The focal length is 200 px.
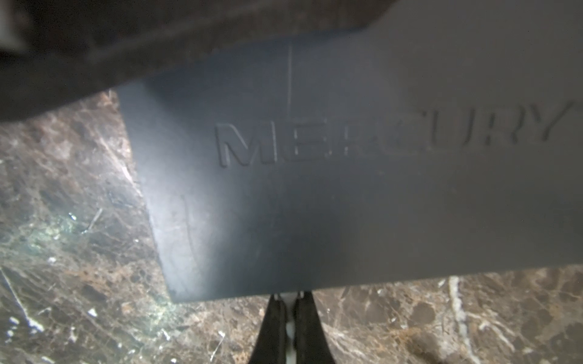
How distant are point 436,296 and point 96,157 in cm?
18.1

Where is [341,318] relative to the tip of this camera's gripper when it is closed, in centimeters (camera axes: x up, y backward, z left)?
(-2.3, -2.2, -3.0)

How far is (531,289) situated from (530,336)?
0.117ft

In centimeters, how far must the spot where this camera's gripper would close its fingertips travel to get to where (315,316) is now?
2.3

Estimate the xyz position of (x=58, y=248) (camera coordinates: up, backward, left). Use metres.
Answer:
(-0.031, -0.100, 0.114)

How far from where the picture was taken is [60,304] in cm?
10.9

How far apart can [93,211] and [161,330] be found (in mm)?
72

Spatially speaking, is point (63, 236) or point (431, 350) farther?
point (431, 350)

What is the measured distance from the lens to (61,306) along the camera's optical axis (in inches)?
4.31

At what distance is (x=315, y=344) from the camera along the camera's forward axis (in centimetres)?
6.2

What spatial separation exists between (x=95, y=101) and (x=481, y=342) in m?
0.234

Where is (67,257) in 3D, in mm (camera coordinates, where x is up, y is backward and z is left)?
(-36, -101, 111)

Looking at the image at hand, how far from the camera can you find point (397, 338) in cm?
12.2

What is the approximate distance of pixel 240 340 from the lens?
4.69 inches

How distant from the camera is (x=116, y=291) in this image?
0.108 metres

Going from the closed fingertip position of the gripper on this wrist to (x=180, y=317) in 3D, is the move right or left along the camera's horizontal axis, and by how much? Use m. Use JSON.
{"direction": "left", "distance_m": 0.061}

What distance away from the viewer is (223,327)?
0.381ft

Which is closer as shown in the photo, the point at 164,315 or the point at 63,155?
the point at 63,155

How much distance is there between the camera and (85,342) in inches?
4.62

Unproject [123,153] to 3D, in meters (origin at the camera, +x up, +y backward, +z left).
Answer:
(0.011, -0.087, 0.072)

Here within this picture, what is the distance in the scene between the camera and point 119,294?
0.108m

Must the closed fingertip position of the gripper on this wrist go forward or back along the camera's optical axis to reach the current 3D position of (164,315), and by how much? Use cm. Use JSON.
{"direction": "forward", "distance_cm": 1.8}

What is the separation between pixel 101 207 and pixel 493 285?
0.204m

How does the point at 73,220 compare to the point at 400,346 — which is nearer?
the point at 73,220

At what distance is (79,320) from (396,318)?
178 millimetres
